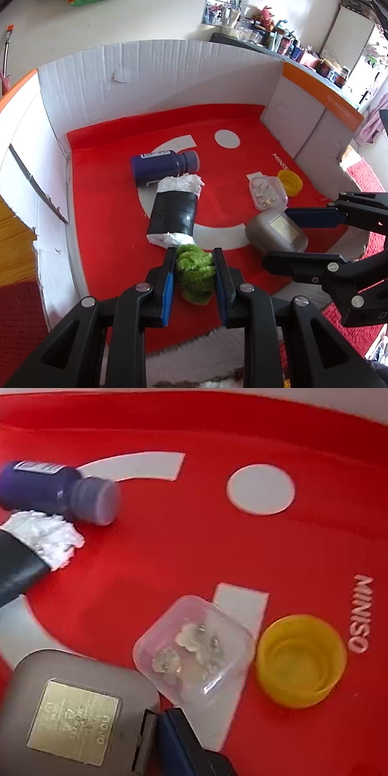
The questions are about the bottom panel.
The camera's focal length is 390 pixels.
Q: Checking: how far is the surface at [332, 721] from my camera right now?
A. 0.210 m
B. 0.124 m
A: B
Q: How far is the grey square case seen at [73, 740] from where the picture was taken?
A. 0.026 m
B. 0.013 m
C. 0.099 m
D. 0.050 m
A: C
Q: Is the yellow cap seen at [300, 660] or is the surface at [44, 470] the farther one from the camera?
A. the surface at [44, 470]
B. the yellow cap seen at [300, 660]
A: A
Q: What's the camera's distance to the surface at [96, 549]?
A. 0.171 m
B. 0.105 m
A: A
Q: What's farther from the viewpoint: the surface at [93, 686] or the surface at [140, 438]?
A. the surface at [93, 686]
B. the surface at [140, 438]
A: B
Q: Give me the range from the camera to the surface at [222, 627].
A. 0.148 m
B. 0.082 m
C. 0.045 m
D. 0.269 m
A: A
Q: Give me the depth of the surface at [63, 714].
A. 0.229 m
B. 0.069 m
C. 0.153 m
D. 0.103 m
A: D
Q: How far is the surface at [44, 470] to the grey square case seen at [73, 740]?
A. 0.202 m
B. 0.072 m
C. 0.120 m
D. 0.043 m
A: C
